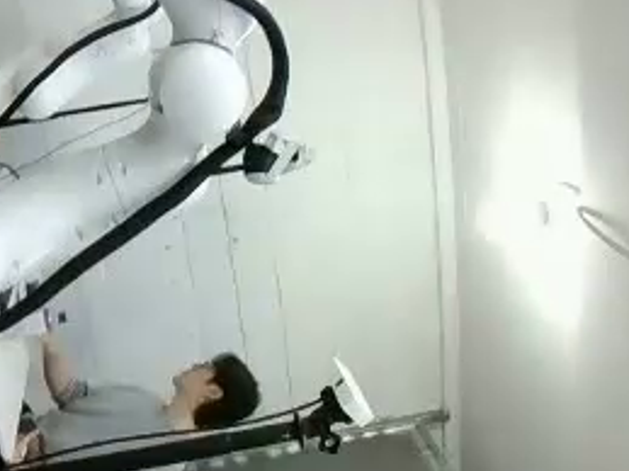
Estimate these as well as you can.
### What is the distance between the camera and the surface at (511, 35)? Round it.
The camera is 320 cm from the surface at (511, 35).

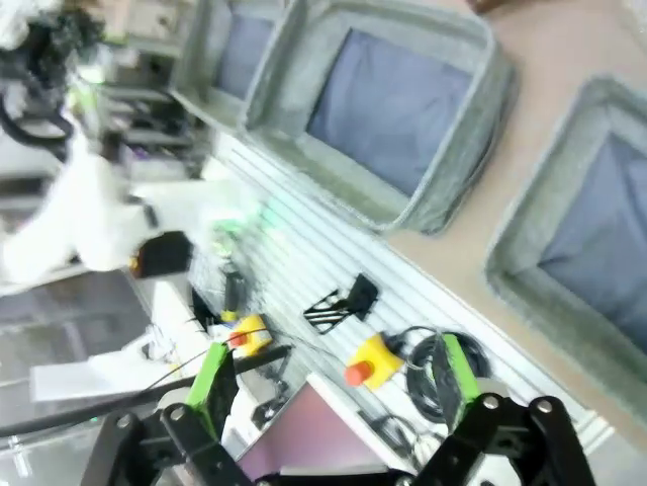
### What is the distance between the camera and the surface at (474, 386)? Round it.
The camera is 10 cm from the surface at (474, 386).

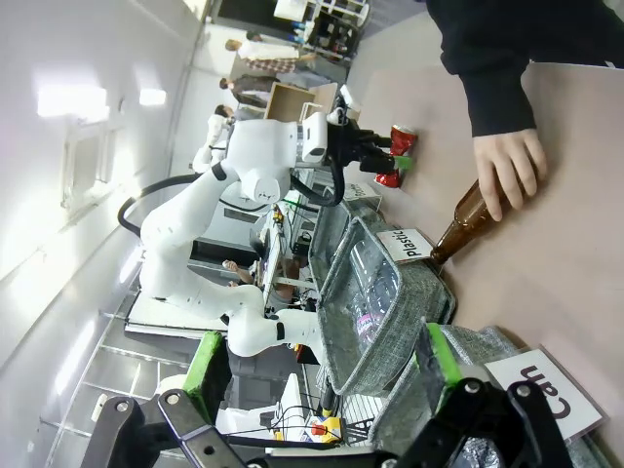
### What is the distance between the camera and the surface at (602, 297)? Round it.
The camera is 24 cm from the surface at (602, 297).

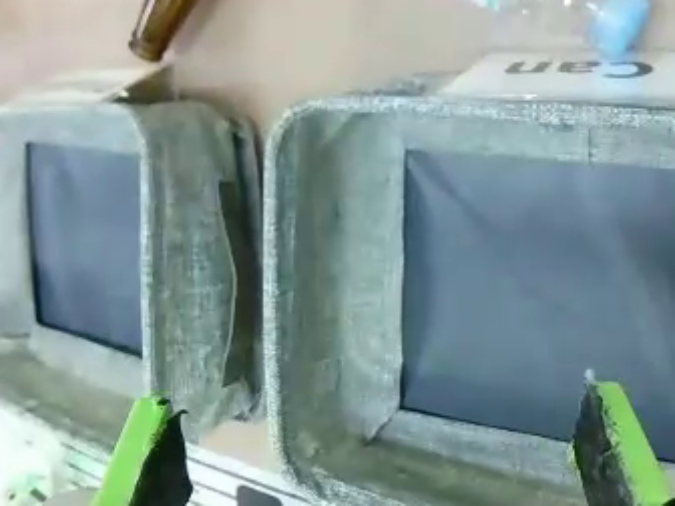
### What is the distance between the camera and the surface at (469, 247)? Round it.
The camera is 40 cm from the surface at (469, 247).

